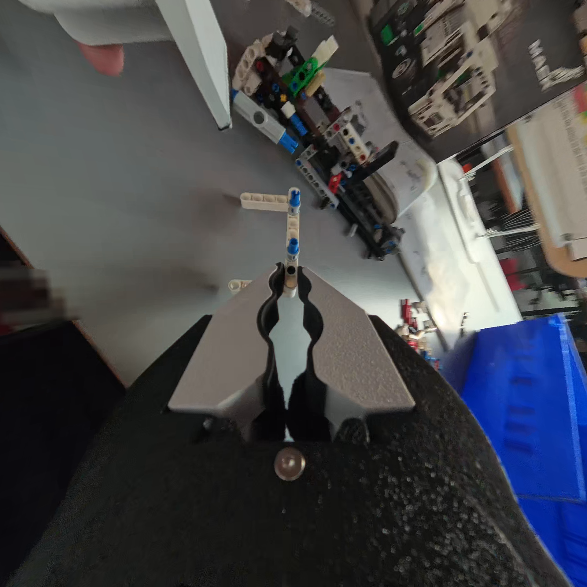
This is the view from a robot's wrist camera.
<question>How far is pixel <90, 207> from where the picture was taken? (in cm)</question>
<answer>11.7 cm</answer>
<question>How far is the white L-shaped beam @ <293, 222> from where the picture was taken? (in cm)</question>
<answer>14.7 cm</answer>
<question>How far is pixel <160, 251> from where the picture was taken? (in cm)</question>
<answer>13.3 cm</answer>
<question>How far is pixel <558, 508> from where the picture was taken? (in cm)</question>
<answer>32.5 cm</answer>
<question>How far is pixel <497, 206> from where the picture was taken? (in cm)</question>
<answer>318.5 cm</answer>
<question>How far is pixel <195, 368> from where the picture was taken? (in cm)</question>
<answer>7.4 cm</answer>
